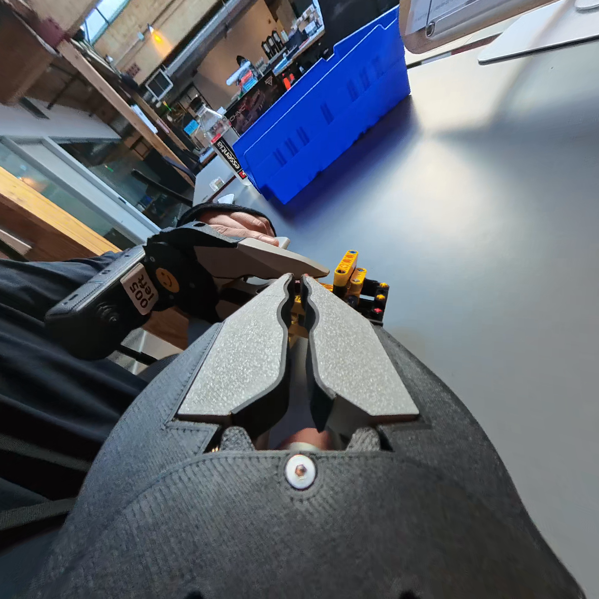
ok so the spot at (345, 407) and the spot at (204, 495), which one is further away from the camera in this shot The spot at (345, 407)
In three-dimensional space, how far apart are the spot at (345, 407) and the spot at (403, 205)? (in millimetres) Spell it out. Two hundred thirty-eight millimetres
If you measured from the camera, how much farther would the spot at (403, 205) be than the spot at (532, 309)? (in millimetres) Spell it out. One hundred fourteen millimetres
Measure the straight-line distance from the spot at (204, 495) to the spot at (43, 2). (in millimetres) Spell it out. Six thousand thirteen millimetres
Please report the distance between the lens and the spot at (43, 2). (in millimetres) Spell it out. Three thousand two hundred fifty millimetres
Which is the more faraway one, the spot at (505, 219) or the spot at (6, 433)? The spot at (6, 433)
